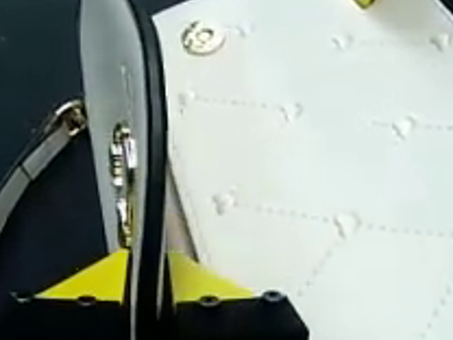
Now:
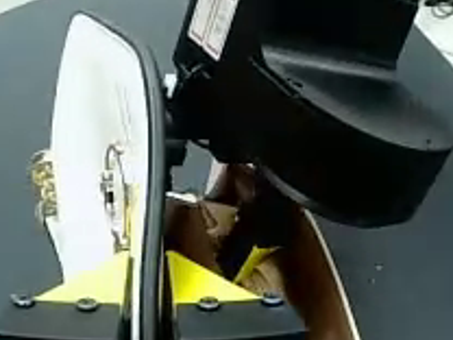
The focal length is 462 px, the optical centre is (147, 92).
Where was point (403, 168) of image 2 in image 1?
moved
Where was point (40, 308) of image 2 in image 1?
on the gripper
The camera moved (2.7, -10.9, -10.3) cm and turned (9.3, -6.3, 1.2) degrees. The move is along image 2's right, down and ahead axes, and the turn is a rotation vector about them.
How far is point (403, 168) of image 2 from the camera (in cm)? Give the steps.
In image 1: it moved, so can't triangulate
Depth by eye: about 11.0 cm
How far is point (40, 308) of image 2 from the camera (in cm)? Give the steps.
In image 1: it moves with the camera, so can't triangulate
Depth by eye: about 8.4 cm
